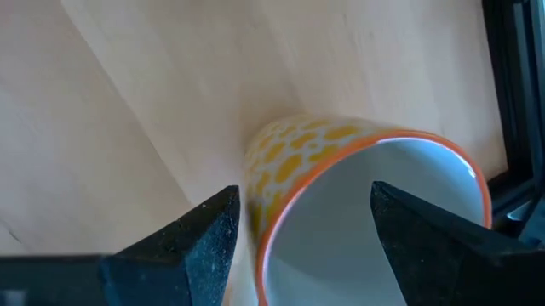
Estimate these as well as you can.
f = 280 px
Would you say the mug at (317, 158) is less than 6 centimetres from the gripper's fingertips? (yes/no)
yes

